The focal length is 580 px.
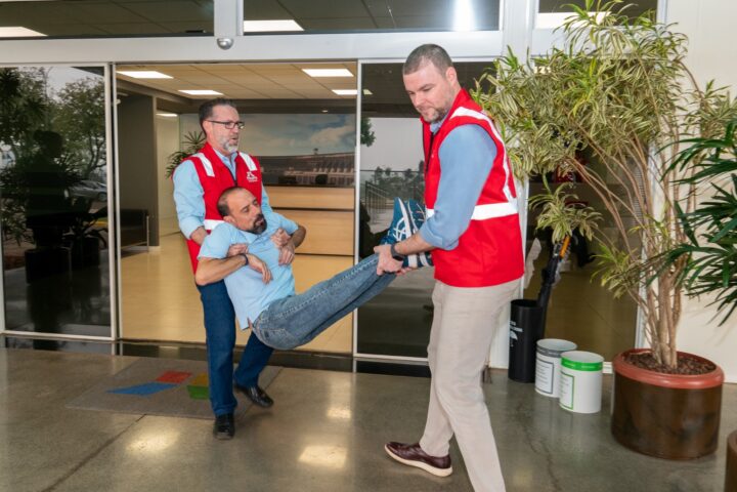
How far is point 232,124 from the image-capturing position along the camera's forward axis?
2922 millimetres

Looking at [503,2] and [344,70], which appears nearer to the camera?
[503,2]

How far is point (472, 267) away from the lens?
2061mm

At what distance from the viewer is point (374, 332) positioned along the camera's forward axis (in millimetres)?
4344

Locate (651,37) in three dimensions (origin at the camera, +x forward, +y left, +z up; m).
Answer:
(3.14, -1.53, 1.13)

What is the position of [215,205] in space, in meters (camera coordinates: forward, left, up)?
(2.92, 0.77, 0.20)

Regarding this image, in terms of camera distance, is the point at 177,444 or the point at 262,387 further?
the point at 262,387

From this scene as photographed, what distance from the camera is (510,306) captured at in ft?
13.0

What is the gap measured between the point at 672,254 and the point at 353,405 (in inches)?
77.5

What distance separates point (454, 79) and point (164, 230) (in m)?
11.0

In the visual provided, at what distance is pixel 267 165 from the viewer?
515 inches

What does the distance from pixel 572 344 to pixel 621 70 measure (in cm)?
174

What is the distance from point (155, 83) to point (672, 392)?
984 centimetres

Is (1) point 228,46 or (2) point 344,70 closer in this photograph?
(1) point 228,46

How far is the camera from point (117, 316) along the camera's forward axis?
470 cm

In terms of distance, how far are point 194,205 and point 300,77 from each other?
287 inches

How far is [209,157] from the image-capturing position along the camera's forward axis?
2.94 metres

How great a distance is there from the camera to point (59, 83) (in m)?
4.55

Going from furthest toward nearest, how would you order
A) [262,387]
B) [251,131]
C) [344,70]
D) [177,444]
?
[251,131], [344,70], [262,387], [177,444]

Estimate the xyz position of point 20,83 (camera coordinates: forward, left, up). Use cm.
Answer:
(461, 276, 129)

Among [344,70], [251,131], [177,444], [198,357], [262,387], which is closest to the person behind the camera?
[177,444]

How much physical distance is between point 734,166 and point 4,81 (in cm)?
503

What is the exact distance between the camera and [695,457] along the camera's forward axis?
2830mm
